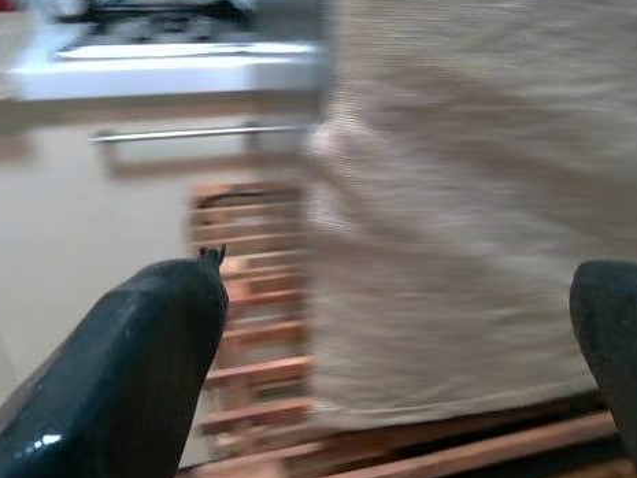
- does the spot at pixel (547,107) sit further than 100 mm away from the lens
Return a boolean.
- True
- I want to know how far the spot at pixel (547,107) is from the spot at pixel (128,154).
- 606 mm
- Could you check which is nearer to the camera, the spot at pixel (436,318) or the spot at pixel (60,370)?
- The spot at pixel (60,370)
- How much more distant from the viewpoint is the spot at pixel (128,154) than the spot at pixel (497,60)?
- 485 mm
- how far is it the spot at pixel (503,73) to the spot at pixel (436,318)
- 160 mm
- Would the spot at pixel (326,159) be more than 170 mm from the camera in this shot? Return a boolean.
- True
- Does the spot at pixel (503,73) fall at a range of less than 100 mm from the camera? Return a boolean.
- False
